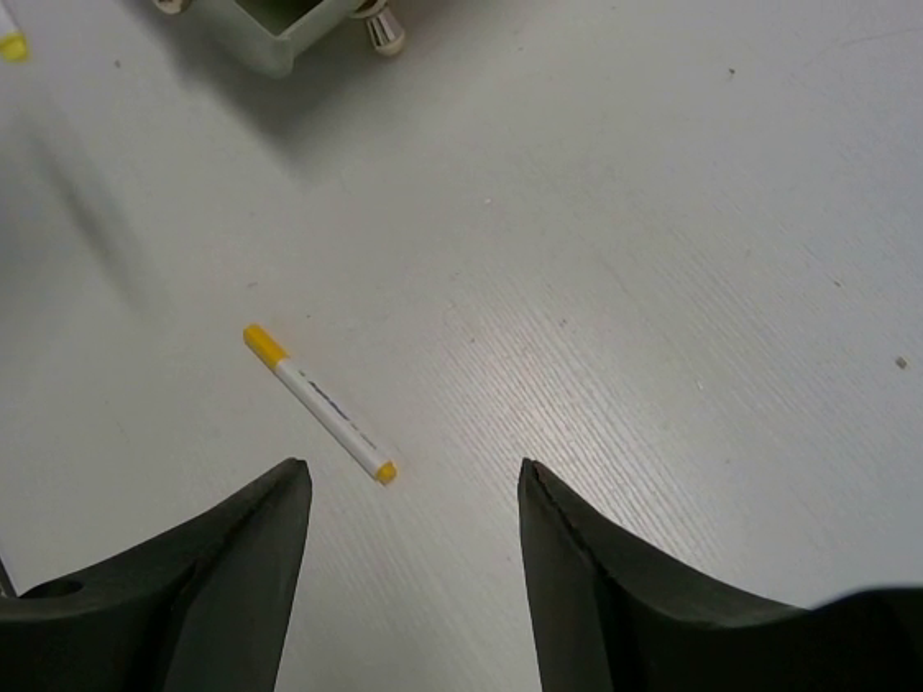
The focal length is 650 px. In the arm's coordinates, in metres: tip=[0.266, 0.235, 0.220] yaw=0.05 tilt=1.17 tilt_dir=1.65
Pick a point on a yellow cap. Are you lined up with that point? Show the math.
Yellow cap: pixel (270, 352)
Going straight down, the gripper lands at: (452, 542)
Error right in the image ≈ -0.105 m
Error up in the image ≈ 0.105 m
Image right, in the arm's axes = (cos(yaw), sin(yaw)) = (cos(0.05), sin(0.05)) = (0.999, 0.050)
Image up, in the arm's axes = (-sin(yaw), cos(yaw)) = (-0.050, 0.999)
Move = error right × image right + error up × image up = -0.105 × (0.999, 0.050) + 0.105 × (-0.050, 0.999) = (-0.110, 0.100) m
Goal = tip + move = (0.266, 0.235) + (-0.110, 0.100) = (0.156, 0.335) m
Length of the move = √((-0.110)² + 0.100²) = 0.149 m
Lined up (within 0.02 m)? 0.149 ≥ 0.02, so no
